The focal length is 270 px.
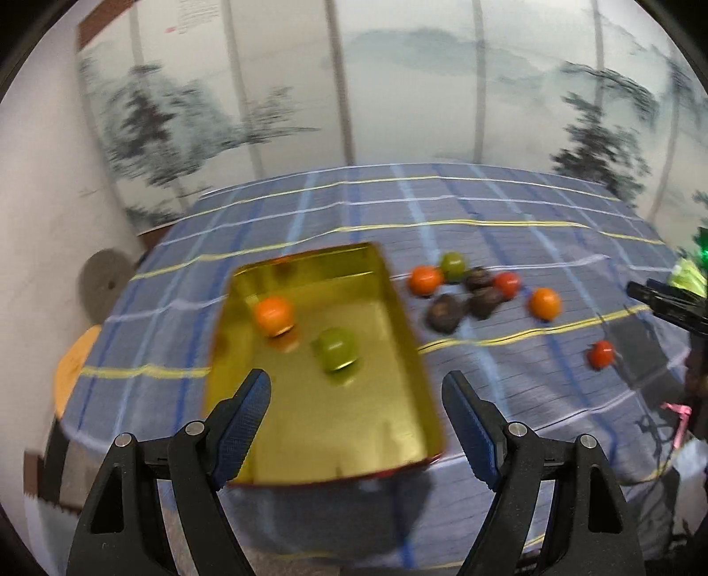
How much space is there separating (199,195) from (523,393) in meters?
1.538

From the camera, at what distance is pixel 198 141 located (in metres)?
0.982

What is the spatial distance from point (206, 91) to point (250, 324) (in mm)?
1207

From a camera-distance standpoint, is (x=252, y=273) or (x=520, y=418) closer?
(x=520, y=418)

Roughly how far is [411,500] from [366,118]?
1017mm

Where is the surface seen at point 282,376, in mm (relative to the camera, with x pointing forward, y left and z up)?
(253, 72, -74)

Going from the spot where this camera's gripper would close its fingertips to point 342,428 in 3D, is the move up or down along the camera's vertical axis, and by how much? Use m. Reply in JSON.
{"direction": "down", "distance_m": 0.074}

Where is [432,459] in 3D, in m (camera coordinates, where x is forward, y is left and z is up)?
(0.146, -0.049, -0.100)

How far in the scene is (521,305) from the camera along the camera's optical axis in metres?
0.280

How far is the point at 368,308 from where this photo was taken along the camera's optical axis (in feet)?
0.996

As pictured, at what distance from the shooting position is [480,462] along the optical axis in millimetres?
68

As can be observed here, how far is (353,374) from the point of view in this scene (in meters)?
0.249

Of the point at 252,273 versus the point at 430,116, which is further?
the point at 430,116

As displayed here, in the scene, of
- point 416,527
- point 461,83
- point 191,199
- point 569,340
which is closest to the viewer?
point 416,527

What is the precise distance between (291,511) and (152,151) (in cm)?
158.8

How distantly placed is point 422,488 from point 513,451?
0.147m

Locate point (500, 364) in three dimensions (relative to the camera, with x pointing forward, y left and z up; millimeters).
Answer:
(232, -141, -63)

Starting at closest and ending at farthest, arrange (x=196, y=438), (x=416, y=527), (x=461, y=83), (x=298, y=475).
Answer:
(x=196, y=438)
(x=416, y=527)
(x=298, y=475)
(x=461, y=83)

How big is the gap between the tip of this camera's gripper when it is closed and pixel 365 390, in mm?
116

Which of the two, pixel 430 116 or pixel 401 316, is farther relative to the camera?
pixel 430 116

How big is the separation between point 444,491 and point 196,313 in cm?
35.0

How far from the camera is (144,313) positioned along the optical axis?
0.337 meters

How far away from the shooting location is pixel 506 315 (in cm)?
27.4

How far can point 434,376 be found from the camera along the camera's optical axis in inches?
9.30

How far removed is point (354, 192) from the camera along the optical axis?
522 mm

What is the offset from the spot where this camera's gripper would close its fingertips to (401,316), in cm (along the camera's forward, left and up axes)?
(11.7, -4.2, 2.0)

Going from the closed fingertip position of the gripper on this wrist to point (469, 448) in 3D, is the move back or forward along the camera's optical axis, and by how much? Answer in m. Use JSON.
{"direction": "back", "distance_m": 0.053}
